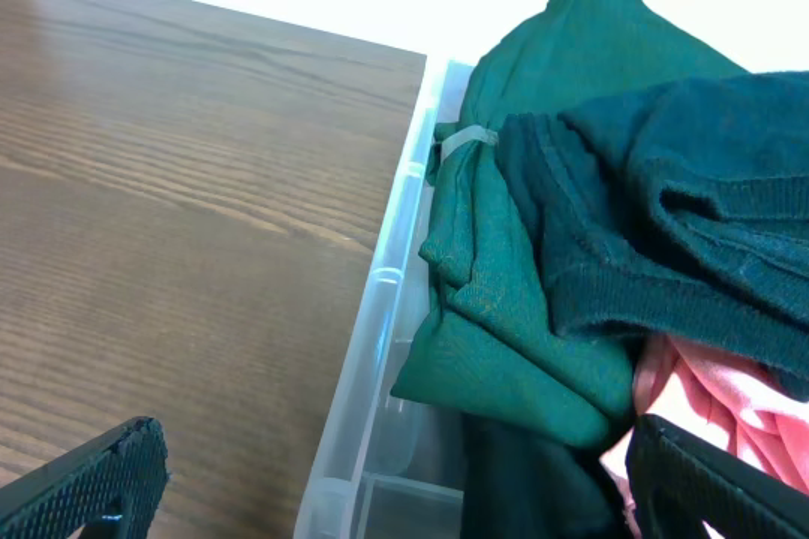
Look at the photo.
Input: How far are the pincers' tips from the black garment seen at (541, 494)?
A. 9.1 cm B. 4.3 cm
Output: A
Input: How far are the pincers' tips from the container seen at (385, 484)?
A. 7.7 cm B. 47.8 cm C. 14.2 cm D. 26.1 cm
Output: C
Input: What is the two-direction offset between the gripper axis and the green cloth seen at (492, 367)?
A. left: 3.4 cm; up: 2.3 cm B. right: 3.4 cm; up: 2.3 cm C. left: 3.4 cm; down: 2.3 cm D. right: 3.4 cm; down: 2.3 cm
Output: D
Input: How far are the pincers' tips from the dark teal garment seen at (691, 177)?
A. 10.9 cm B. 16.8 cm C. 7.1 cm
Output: A
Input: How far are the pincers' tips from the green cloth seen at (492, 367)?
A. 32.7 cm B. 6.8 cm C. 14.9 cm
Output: B
